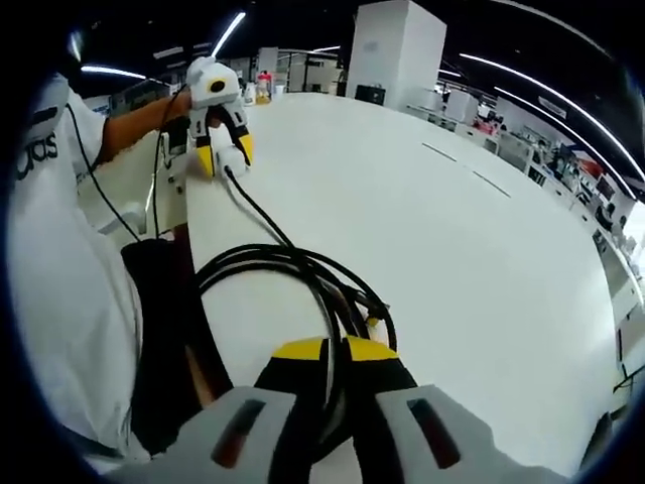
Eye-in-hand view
The distance from the camera to the surface at (382, 164) is 34.6 cm.
The surface at (459, 110) appears at a camera distance of 180.4 cm.
The camera is separated from the surface at (391, 354) by 8.7 cm.
The real-world distance between the surface at (459, 110) and the surface at (496, 211) is approximately 245.7 cm.
Of the surface at (343, 217) and the surface at (496, 211), the more distant from the viewpoint is the surface at (496, 211).
The actual distance between the surface at (453, 155) and the surface at (391, 354) is close to 60.5 cm.
The surface at (454, 220) sits 24.7 cm from the camera.
The distance between the lens and the surface at (453, 155) is 50.2 cm.
